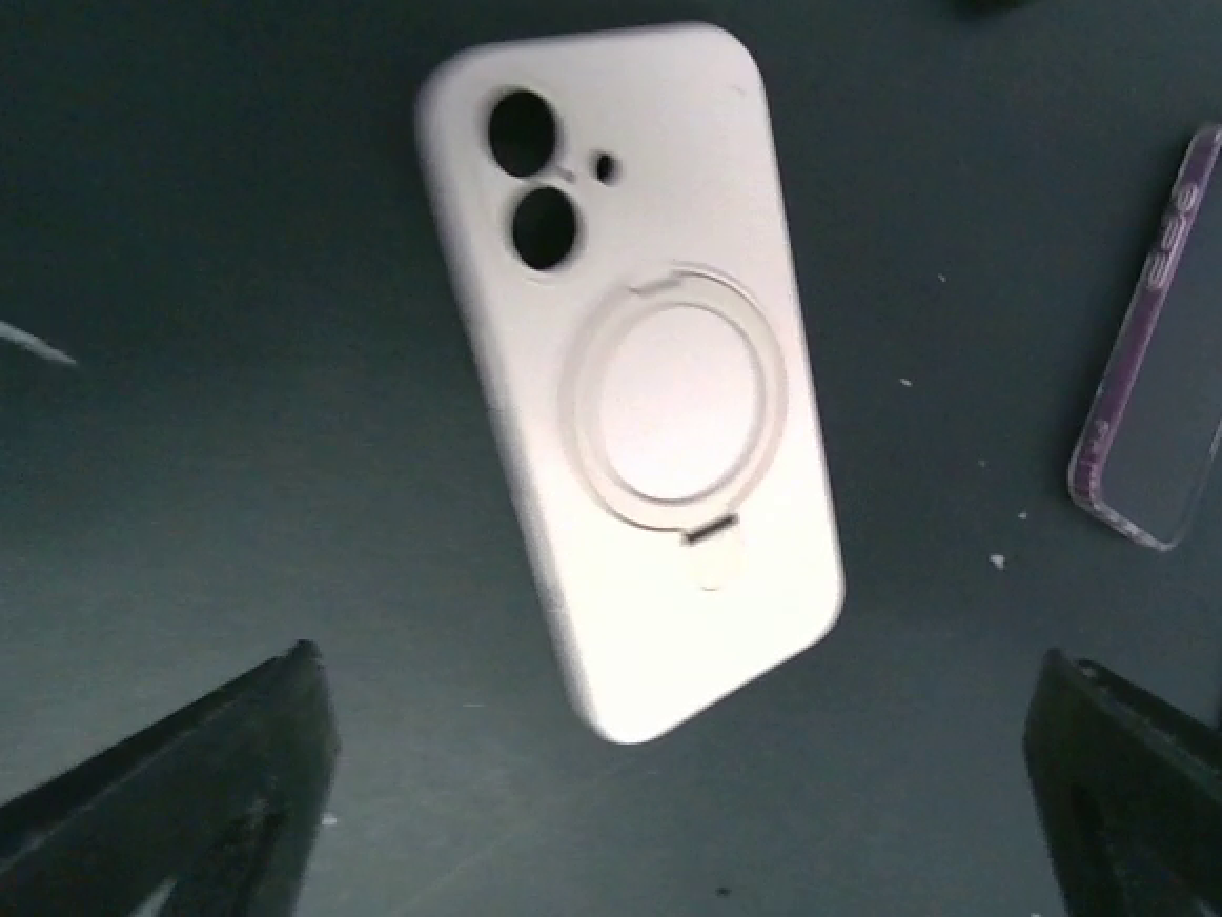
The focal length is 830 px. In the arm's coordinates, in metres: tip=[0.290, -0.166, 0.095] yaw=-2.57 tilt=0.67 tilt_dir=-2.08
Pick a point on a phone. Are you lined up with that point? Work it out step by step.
Phone: at (604, 181)
Spot straight below the gripper: (437, 528)
Error right in the image: about 0.032 m
Error up in the image: about 0.068 m
Image right, in the arm's axes = (cos(yaw), sin(yaw)) = (cos(-2.57), sin(-2.57)) = (-0.841, -0.541)
Image up, in the arm's axes = (-sin(yaw), cos(yaw)) = (0.541, -0.841)
Move = error right * image right + error up * image up = 0.032 * (-0.841, -0.541) + 0.068 * (0.541, -0.841) = (0.010, -0.075) m
Target = tip + move = (0.290, -0.166) + (0.010, -0.075) = (0.300, -0.241) m
Length of the move = sqrt(0.010^2 + (-0.075)^2) = 0.076 m
Lined up (within 0.02 m)? 0.076 >= 0.02, so no
